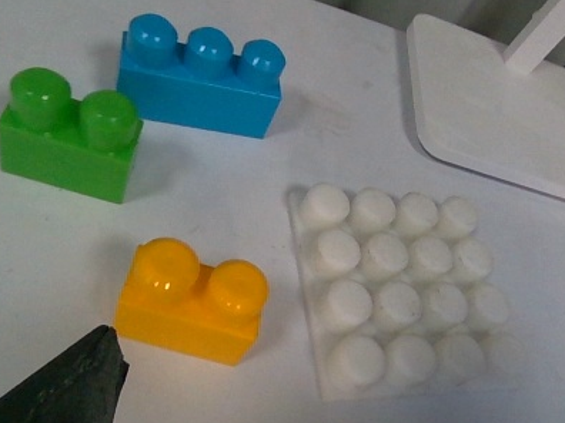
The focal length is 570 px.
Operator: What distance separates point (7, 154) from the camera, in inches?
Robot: 11.2 in.
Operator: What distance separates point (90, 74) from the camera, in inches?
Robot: 14.2 in.
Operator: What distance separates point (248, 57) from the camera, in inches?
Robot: 13.0 in.
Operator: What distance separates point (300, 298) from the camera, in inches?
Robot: 12.4 in.
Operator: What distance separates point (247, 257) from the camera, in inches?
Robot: 12.6 in.
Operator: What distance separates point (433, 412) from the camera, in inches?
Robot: 11.9 in.
